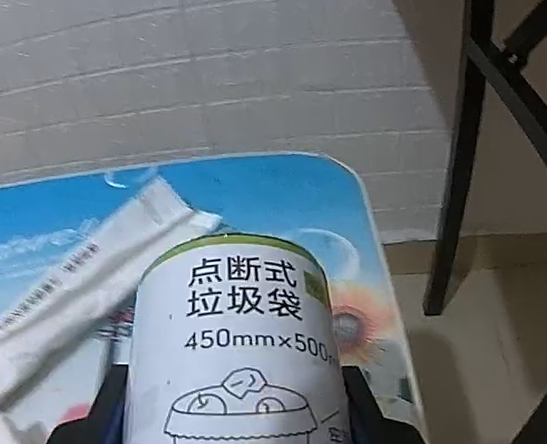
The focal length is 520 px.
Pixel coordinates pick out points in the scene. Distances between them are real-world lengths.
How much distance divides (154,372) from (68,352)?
0.477ft

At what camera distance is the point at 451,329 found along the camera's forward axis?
86.0cm

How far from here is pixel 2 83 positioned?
2.307 ft

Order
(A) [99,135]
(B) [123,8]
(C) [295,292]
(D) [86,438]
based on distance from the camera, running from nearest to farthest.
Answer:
1. (D) [86,438]
2. (C) [295,292]
3. (B) [123,8]
4. (A) [99,135]

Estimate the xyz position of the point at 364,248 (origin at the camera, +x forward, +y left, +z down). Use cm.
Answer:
(25.1, -4.5, 1.3)

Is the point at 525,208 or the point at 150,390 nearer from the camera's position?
the point at 150,390

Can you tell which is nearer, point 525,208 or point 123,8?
point 123,8

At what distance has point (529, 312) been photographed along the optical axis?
85.9 centimetres

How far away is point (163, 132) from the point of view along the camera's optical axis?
0.772 meters

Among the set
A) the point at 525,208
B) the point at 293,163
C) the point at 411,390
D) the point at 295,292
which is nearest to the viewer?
the point at 295,292

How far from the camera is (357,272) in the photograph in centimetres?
23.9

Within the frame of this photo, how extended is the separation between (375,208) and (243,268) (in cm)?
78.3

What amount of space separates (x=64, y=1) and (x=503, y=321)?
891 millimetres

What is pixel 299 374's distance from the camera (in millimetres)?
90

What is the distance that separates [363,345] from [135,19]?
59.9 centimetres

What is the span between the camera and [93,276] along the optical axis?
23.5 centimetres

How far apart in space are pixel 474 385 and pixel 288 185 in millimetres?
649

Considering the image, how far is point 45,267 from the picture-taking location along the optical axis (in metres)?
0.261

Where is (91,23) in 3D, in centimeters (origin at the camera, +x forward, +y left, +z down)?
(64.9, 25.1, -28.2)

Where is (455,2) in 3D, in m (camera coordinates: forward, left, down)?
(0.625, -0.253, -0.301)

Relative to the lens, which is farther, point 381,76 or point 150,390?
point 381,76

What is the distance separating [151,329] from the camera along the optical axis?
0.328 ft

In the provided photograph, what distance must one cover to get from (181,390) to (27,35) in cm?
73.1
